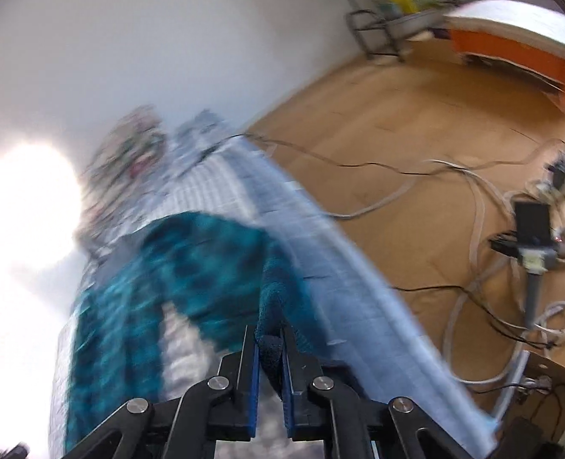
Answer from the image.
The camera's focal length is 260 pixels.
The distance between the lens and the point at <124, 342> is 355 millimeters.
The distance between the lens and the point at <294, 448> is 171 millimeters.
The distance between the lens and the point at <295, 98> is 1578 millimeters.
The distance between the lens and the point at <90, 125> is 1291 millimeters.
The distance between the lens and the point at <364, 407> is 66 millimeters.
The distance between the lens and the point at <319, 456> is 156 millimeters.
